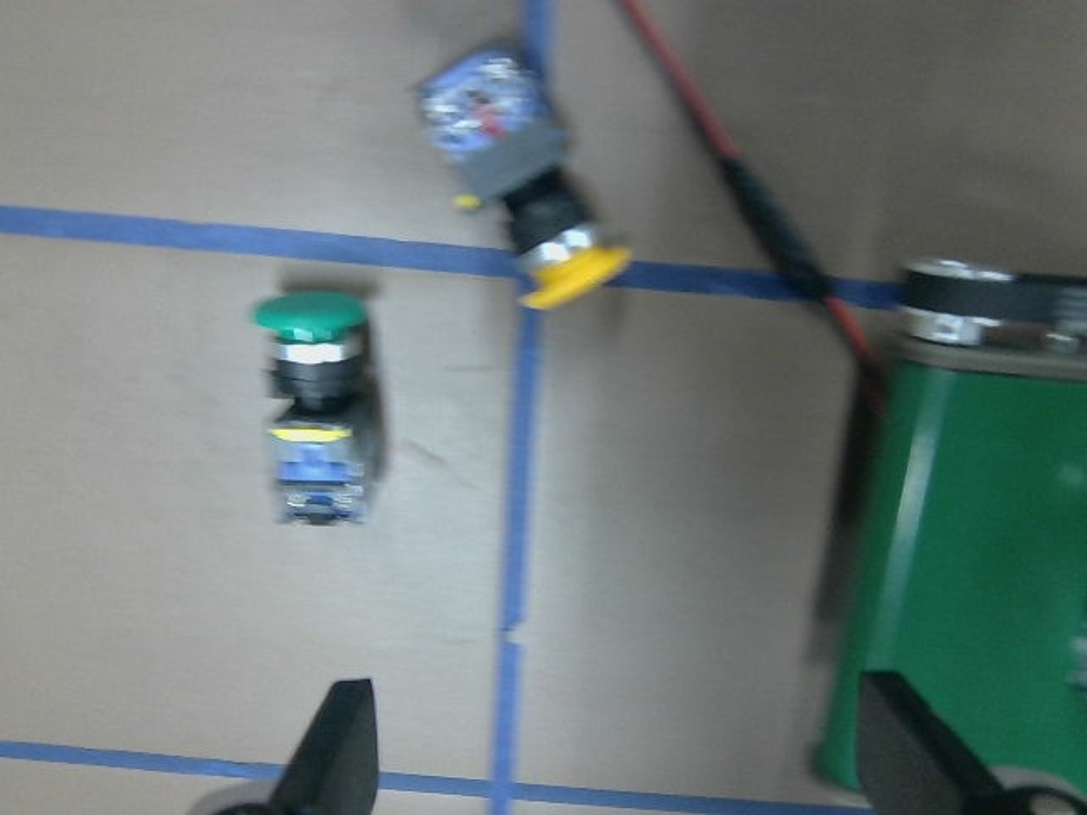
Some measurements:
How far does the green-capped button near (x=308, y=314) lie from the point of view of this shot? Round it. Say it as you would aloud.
Ten inches
